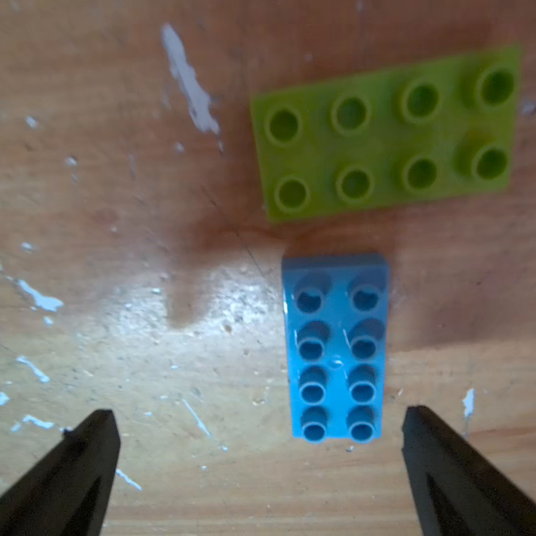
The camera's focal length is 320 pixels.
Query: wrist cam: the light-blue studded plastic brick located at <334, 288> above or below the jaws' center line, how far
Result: In the wrist view, the vertical jog that puts the tool tip in line with the light-blue studded plastic brick located at <334, 288> is 0.033 meters up.
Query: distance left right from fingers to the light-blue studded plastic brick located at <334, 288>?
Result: The sideways correction needed to align the end effector with the light-blue studded plastic brick located at <334, 288> is 0.022 meters to the right.
